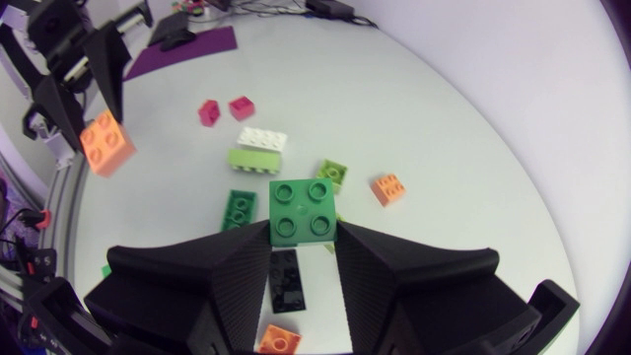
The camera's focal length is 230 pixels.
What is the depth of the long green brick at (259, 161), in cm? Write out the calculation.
Actual span ≈ 6.3 cm
Edge pixels: (227, 158), (279, 163)
Apparent span = √((279 - 227)² + (163 - 158)²) = 52 px
Depth = focal length · actual span / apparent span = 230 · 6.3 / 52 = 27.9 cm
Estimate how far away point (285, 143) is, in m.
0.321
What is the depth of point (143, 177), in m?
0.265
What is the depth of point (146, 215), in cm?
23.3
